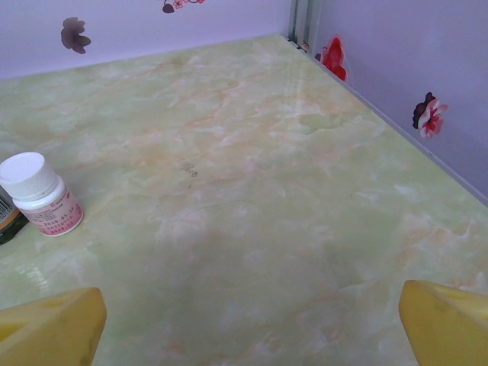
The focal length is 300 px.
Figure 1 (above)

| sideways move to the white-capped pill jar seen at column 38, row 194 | Left by 0.12 m |
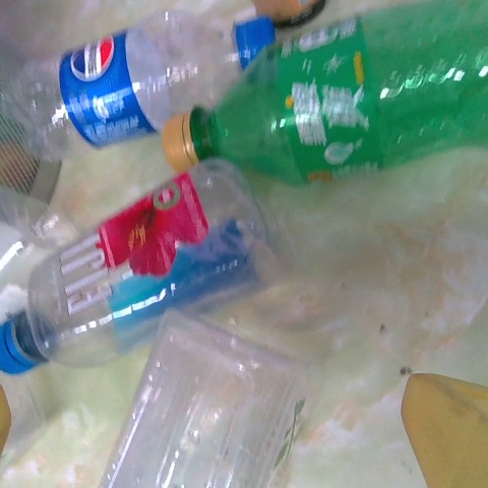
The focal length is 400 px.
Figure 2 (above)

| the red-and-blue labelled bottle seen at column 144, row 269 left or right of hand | Left |
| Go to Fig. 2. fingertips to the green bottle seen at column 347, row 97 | 0.11 m |
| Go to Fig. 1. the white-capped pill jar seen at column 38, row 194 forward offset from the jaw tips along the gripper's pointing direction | 0.08 m |
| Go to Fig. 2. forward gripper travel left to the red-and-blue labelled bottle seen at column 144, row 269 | 0.08 m |
